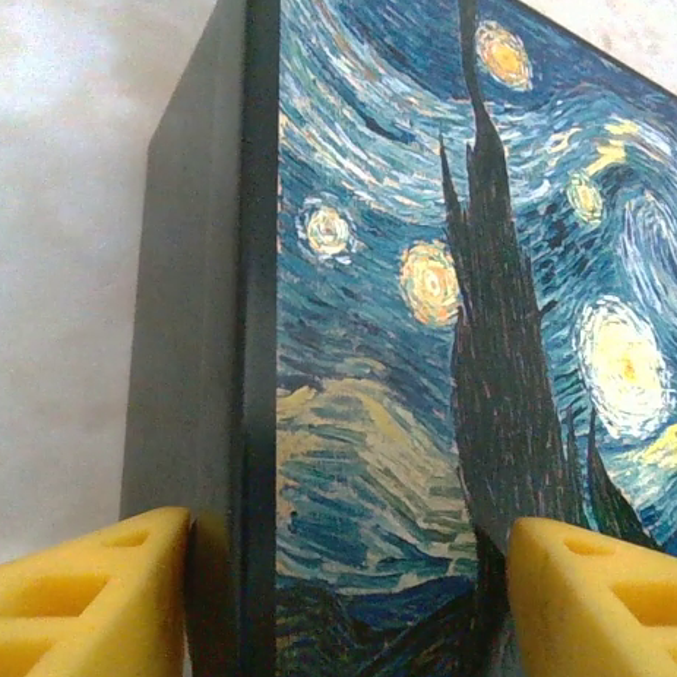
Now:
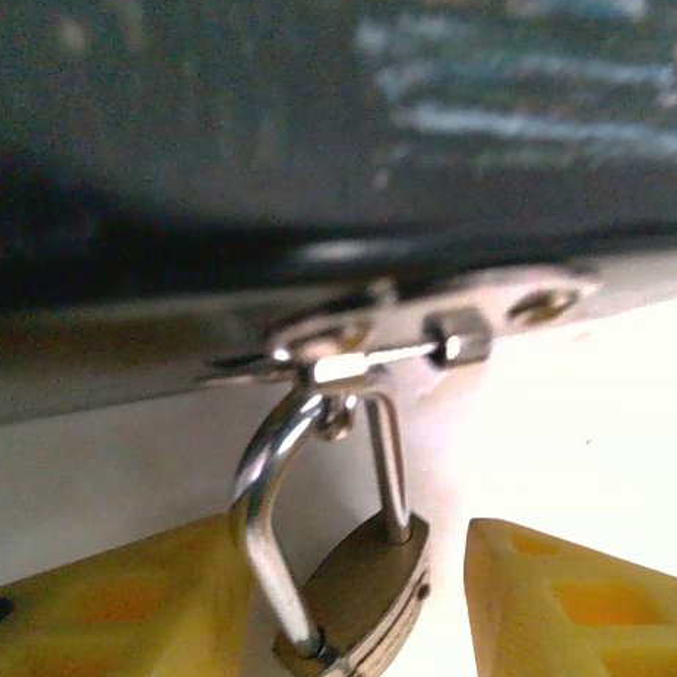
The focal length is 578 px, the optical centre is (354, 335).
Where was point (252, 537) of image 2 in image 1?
moved
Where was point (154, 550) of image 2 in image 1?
on the gripper
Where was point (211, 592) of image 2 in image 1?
on the gripper
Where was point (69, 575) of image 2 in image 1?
on the gripper
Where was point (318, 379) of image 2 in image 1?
out of view
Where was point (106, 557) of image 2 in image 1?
on the gripper
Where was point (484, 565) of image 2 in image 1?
on the gripper
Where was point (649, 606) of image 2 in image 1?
on the gripper
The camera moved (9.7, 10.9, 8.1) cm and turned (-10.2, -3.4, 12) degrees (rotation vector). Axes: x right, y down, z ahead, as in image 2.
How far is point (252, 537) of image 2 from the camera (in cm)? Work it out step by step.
Match in image 1: it moved, so can't triangulate
Depth ≈ 7.2 cm
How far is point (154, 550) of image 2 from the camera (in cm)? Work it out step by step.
Match in image 1: it moves with the camera, so can't triangulate
Depth ≈ 7.6 cm
